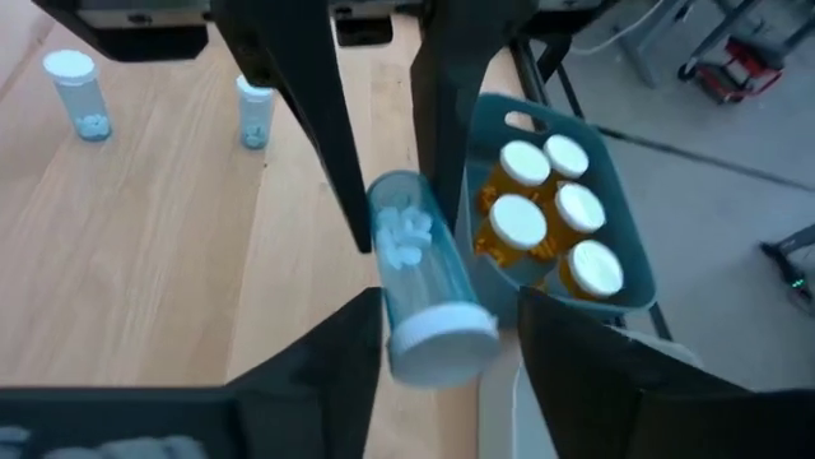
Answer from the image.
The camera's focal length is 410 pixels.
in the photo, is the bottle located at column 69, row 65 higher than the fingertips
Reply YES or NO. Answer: YES.
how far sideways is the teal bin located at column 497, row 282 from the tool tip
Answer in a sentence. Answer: The horizontal offset in the image from the tool tip to the teal bin located at column 497, row 282 is 4.8 cm right.
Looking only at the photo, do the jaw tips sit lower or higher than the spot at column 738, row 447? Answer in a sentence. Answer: The jaw tips are higher in the photo.
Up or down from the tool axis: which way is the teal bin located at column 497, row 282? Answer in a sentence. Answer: To aim directly at the teal bin located at column 497, row 282, the end effector must shift, in its own frame, down.
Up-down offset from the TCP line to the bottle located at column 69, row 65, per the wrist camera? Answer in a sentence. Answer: The gripper's vertical error to the bottle located at column 69, row 65, expressed in its own frame, is 6.3 cm up.
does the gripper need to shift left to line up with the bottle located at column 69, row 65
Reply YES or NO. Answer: YES
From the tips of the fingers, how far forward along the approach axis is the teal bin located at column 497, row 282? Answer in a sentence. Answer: The forward offset of the teal bin located at column 497, row 282 from the gripper's fingertips along the tool axis is 15.0 cm.
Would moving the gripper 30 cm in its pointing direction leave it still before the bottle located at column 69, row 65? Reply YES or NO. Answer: NO
